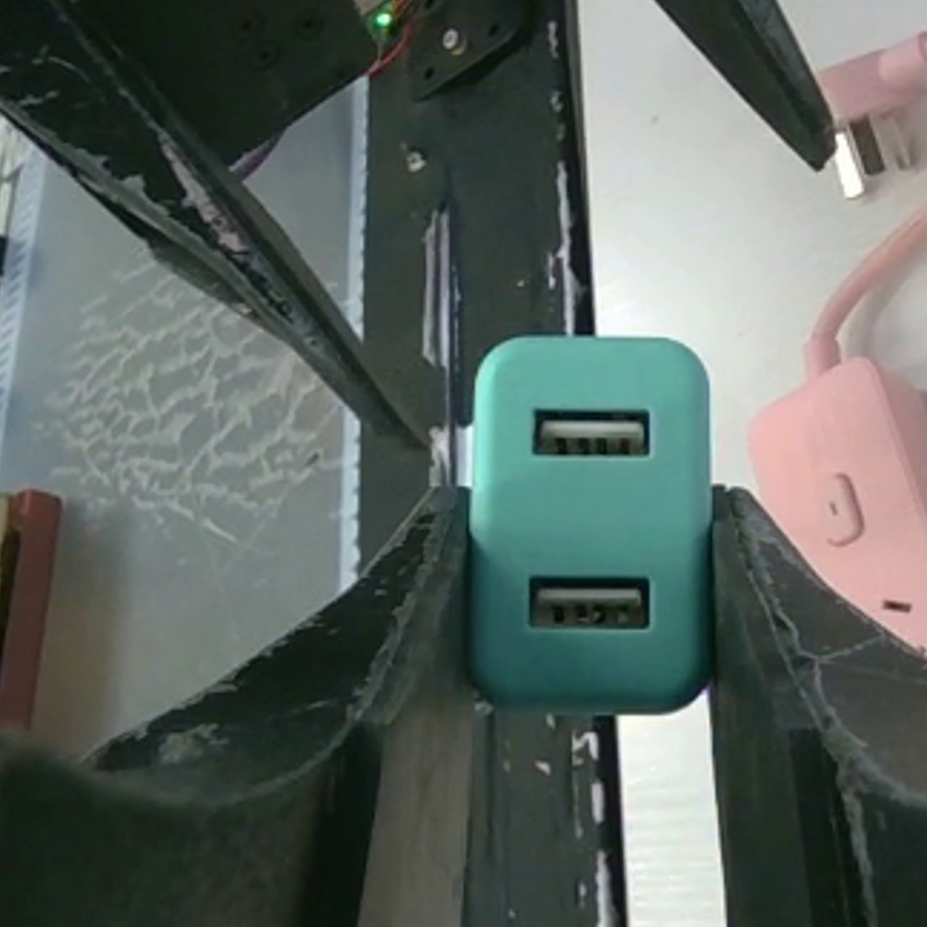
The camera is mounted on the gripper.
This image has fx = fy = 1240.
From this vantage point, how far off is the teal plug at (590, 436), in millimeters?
131 millimeters
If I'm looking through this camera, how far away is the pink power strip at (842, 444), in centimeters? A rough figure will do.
32 centimeters
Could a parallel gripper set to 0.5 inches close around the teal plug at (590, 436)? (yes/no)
no
